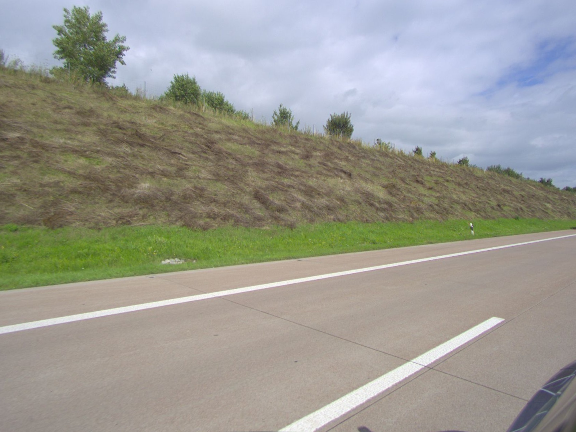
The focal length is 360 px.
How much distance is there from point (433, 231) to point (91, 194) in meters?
22.6

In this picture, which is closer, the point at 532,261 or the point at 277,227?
the point at 532,261

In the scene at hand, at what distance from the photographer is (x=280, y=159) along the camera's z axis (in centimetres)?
2714

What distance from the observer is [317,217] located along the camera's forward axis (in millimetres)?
21217

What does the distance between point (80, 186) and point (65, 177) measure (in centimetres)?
84

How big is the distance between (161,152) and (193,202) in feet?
16.0

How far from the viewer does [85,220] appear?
12421 millimetres

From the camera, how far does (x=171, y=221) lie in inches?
573

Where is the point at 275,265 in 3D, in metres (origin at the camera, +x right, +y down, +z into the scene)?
(-0.38, 1.35, 10.25)

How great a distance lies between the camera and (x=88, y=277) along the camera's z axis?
25.0ft

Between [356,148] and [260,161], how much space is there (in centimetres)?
1877

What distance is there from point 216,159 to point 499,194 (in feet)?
155

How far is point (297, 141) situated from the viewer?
33.2 m

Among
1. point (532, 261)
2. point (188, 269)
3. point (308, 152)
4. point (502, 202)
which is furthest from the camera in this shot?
point (502, 202)

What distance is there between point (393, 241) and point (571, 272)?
9812 mm

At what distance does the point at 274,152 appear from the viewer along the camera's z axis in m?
27.7

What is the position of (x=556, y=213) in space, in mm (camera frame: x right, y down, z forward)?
(45536, -384, 64055)

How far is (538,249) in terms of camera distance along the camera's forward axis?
52.3ft

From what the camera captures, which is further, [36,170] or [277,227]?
[277,227]

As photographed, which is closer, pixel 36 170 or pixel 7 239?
pixel 7 239

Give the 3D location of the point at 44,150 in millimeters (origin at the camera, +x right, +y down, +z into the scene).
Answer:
(-10528, -2733, 14733)

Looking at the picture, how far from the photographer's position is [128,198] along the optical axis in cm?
1450

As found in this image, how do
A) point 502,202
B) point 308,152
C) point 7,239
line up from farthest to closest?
point 502,202
point 308,152
point 7,239
